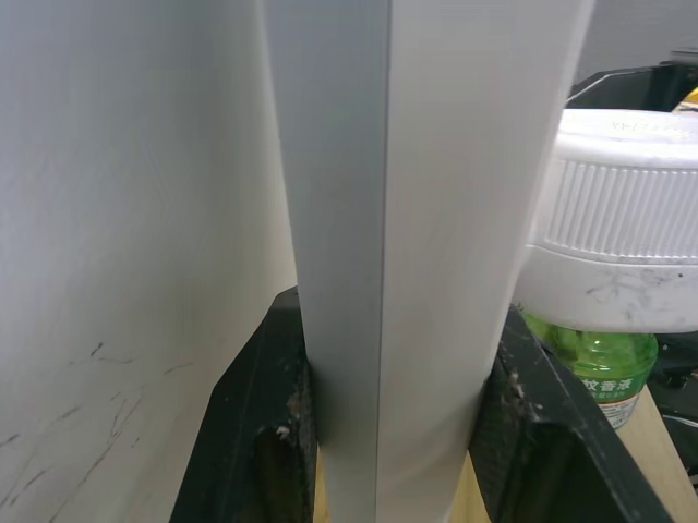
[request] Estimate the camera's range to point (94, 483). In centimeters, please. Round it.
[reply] 8 cm
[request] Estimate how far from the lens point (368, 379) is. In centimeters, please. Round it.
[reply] 6 cm
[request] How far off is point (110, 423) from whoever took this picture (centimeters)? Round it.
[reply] 8 cm
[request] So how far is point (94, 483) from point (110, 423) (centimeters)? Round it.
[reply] 1 cm
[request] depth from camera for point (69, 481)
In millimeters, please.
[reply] 78 mm
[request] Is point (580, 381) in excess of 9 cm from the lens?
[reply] no
